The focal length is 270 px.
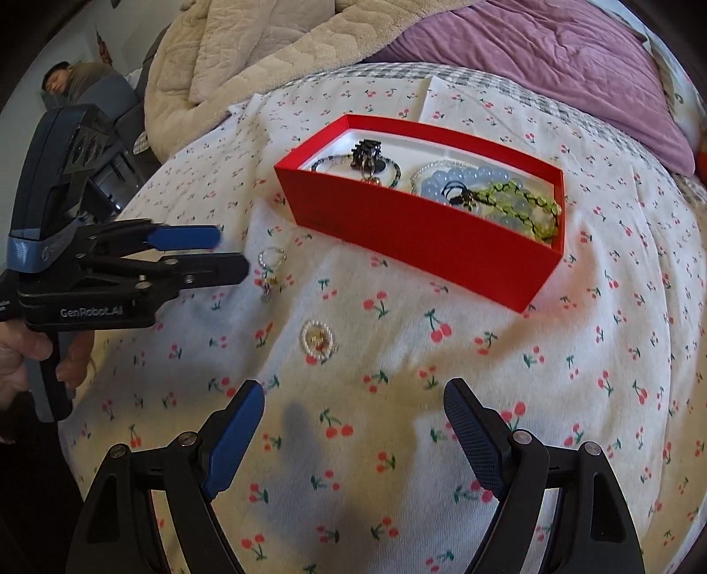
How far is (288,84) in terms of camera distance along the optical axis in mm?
367

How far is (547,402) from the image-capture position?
0.11 metres

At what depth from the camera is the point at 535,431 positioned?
103 mm

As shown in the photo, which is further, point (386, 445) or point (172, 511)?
point (386, 445)

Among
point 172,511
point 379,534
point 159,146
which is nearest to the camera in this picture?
point 172,511

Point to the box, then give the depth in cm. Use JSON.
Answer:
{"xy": [410, 238], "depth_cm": 14.7}

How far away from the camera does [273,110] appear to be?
1.055ft

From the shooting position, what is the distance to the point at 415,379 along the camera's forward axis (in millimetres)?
130

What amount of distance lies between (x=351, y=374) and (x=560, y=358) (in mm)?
117

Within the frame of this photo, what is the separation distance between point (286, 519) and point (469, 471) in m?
0.09

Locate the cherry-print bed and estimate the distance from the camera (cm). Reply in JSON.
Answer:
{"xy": [574, 353], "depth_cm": 11.6}

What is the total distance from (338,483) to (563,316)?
15.6cm

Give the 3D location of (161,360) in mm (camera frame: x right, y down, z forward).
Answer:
(-134, 35, 151)

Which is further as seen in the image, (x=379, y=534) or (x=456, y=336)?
(x=456, y=336)

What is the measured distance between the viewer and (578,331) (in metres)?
0.12

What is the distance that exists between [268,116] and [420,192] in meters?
0.30

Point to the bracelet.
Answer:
(271, 270)

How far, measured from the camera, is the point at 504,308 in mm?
143

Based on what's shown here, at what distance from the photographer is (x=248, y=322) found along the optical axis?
16.2cm

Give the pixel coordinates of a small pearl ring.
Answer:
[317, 341]

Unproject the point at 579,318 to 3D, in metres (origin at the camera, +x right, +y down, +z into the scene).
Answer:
(0.138, 0.005, 0.125)
